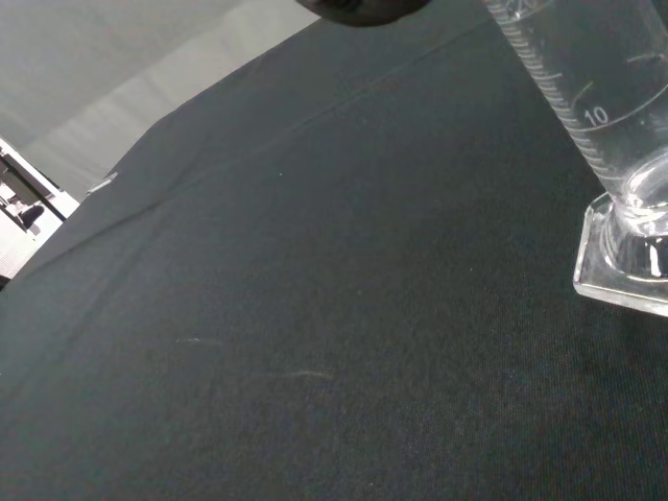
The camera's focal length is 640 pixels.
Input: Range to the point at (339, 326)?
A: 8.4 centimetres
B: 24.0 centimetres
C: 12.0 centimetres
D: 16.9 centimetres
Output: B
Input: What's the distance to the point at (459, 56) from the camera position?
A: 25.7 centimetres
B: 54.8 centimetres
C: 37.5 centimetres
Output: C
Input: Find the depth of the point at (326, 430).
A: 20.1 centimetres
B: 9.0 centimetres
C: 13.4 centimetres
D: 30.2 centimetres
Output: A
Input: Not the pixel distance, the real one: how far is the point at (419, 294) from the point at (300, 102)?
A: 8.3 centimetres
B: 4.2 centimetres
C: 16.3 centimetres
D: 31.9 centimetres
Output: D
